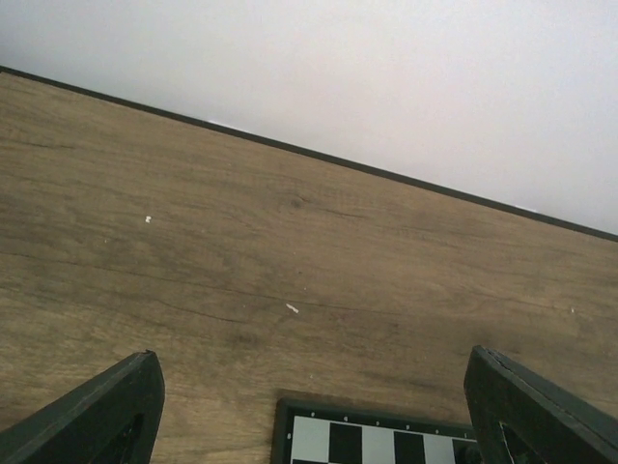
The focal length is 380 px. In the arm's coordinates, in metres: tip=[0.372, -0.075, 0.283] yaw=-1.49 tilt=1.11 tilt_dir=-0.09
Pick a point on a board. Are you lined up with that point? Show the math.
Board: pixel (314, 432)
Where the gripper would land, going straight down: below the image
Offset right in the image: about 0.086 m
Offset up in the image: about 0.030 m
Image right, in the arm's axes = (cos(yaw), sin(yaw)) = (cos(-1.49), sin(-1.49)) = (0.081, -0.997)
Image up, in the arm's axes = (-sin(yaw), cos(yaw)) = (0.997, 0.081)
Move = offset right * image right + offset up * image up = 0.086 * (0.081, -0.997) + 0.030 * (0.997, 0.081) = (0.037, -0.083) m
Goal = tip + move = (0.372, -0.075) + (0.037, -0.083) = (0.409, -0.158) m
Length of the move = sqrt(0.037^2 + (-0.083)^2) = 0.091 m
Lined up (within 0.02 m)? 0.091 >= 0.02, so no
